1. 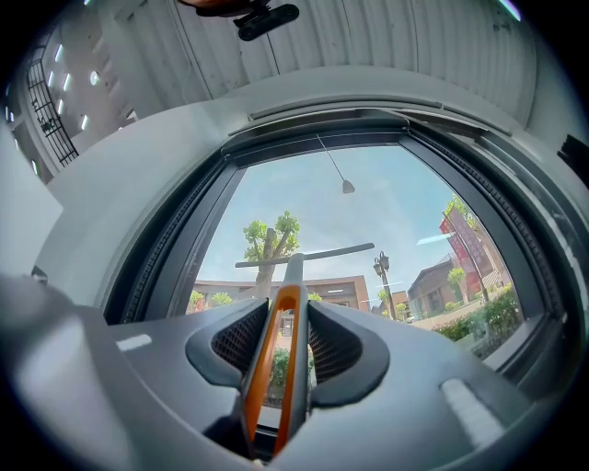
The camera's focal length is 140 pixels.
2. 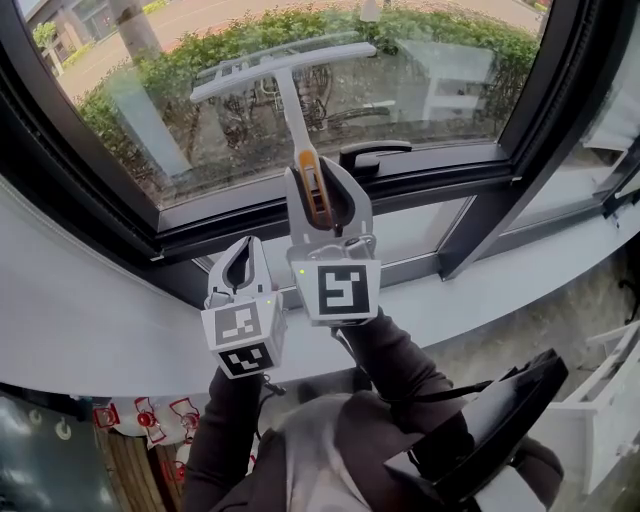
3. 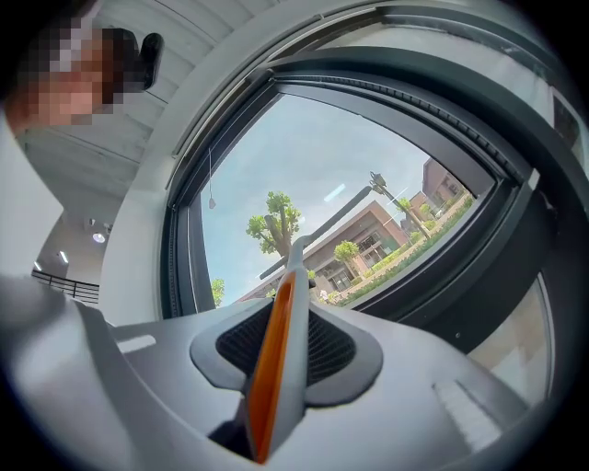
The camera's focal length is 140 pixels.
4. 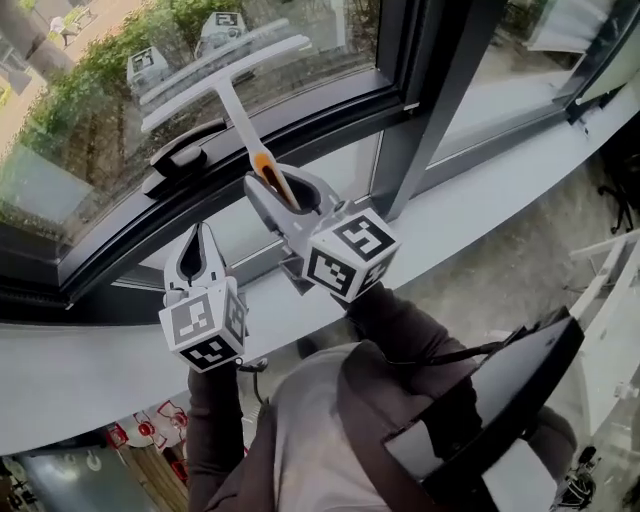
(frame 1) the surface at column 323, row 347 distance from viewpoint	7 centimeters.
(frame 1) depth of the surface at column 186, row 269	30 centimeters.
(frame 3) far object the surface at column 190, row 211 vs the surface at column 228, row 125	The surface at column 190, row 211.
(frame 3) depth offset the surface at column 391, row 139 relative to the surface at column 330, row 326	13 centimeters.
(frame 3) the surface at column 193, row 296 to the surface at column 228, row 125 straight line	69 centimeters.
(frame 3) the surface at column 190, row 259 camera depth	52 centimeters.
